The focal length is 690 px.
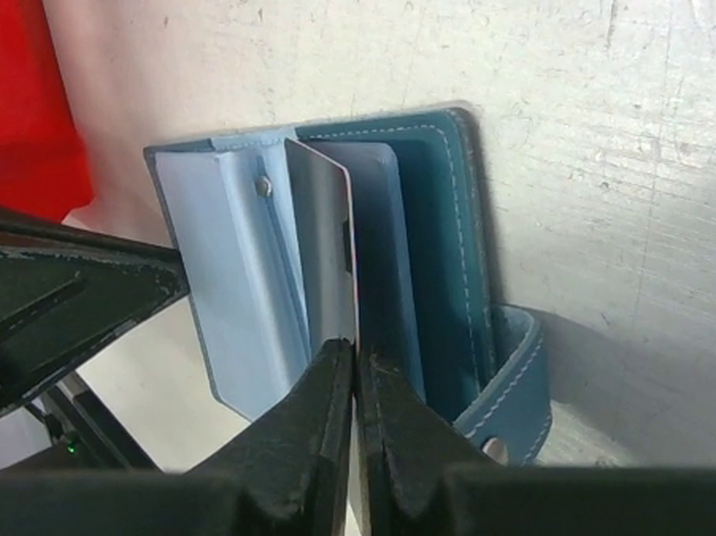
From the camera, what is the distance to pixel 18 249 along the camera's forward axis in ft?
0.740

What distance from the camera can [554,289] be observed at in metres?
0.133

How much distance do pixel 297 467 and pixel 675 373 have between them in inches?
2.90

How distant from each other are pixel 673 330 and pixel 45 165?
0.276 meters

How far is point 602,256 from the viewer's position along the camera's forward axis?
0.403 ft

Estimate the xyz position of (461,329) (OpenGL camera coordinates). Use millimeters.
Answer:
(22, -13, -147)

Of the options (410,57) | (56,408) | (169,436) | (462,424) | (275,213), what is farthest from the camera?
(56,408)

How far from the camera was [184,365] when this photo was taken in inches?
12.24

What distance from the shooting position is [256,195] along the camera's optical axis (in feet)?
0.649

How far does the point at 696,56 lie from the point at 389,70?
0.218 feet

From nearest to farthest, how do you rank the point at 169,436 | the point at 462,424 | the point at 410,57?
the point at 462,424, the point at 410,57, the point at 169,436

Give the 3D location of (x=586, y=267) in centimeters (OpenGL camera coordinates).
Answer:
(4.2, 0.0, -12.6)

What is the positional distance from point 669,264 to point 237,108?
133mm

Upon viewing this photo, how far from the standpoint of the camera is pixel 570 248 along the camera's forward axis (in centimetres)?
12.7

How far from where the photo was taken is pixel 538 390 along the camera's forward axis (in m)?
0.132

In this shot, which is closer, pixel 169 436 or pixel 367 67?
pixel 367 67

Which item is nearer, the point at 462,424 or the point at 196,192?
the point at 462,424

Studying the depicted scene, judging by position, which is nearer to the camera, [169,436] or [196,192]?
[196,192]

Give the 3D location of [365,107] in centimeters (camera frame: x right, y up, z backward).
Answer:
(0.2, 3.7, -15.8)

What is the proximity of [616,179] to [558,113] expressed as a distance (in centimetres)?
1.6

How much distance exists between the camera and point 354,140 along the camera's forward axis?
0.156 metres

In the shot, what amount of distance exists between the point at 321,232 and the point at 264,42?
6.1cm

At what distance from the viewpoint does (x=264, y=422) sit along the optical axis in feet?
0.314
